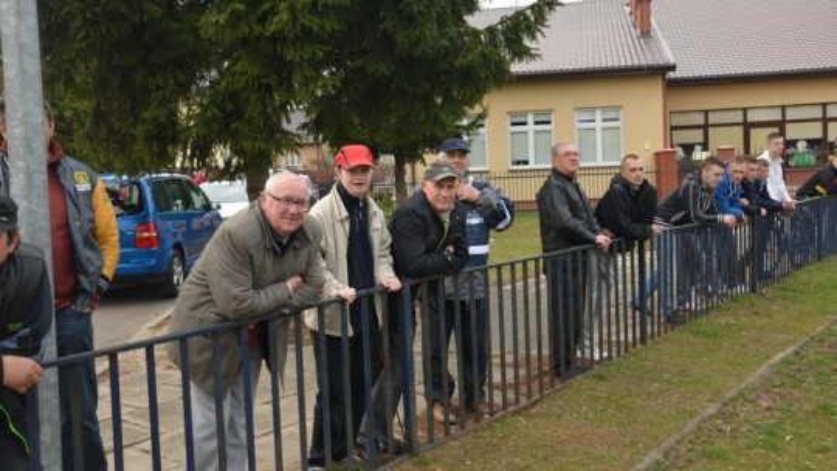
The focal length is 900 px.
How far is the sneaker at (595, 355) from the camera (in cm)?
730.7
